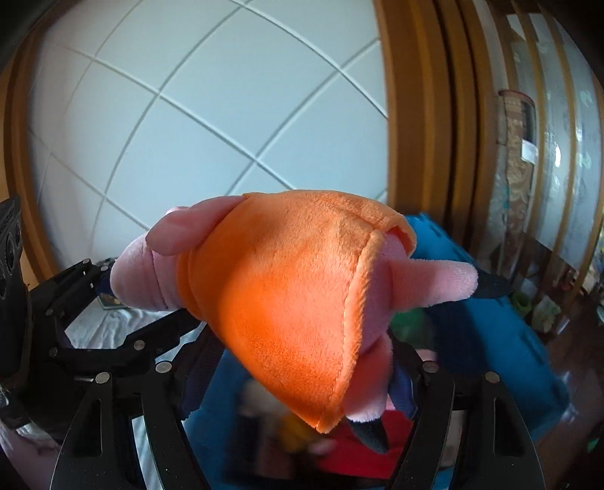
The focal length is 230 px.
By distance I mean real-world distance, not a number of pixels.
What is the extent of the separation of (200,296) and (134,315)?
82.7 cm

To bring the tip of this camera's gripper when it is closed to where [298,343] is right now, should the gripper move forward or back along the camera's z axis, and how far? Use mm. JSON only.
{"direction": "back", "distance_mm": 62}

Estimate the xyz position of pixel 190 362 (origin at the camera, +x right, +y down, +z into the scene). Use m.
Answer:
(-0.039, 0.038, 0.072)

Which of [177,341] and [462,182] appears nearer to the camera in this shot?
[177,341]

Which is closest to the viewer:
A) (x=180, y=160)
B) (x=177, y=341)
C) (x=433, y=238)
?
(x=177, y=341)

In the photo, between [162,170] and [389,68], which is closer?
[389,68]

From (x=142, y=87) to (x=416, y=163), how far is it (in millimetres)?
921

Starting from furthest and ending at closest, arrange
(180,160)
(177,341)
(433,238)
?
(180,160) → (433,238) → (177,341)

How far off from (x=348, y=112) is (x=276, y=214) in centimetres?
72.2

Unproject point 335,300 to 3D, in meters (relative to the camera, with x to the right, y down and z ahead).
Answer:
(0.010, 0.012, 0.064)

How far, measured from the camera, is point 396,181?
2.137 feet

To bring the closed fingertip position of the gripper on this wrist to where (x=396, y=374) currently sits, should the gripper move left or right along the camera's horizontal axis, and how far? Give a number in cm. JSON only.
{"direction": "right", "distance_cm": 3.6}

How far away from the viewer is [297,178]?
713mm

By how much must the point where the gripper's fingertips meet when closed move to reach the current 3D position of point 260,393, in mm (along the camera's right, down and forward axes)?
(-40, 107, 84)

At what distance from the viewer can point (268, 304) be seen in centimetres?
7.4

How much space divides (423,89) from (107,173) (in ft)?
3.54

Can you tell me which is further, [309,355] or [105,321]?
[105,321]

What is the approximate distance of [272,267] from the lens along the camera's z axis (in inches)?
3.01

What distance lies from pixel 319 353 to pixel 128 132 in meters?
0.84

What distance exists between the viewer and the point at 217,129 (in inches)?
23.46

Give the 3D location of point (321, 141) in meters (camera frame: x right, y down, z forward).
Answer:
(0.072, -0.363, 0.664)

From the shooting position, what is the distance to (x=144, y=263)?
10.4cm

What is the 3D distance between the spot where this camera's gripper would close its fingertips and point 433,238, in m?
0.46

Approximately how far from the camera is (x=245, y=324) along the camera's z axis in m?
0.08

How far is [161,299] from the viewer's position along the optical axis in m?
0.10

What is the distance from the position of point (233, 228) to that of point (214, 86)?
0.70 metres

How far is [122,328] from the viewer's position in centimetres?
62.0
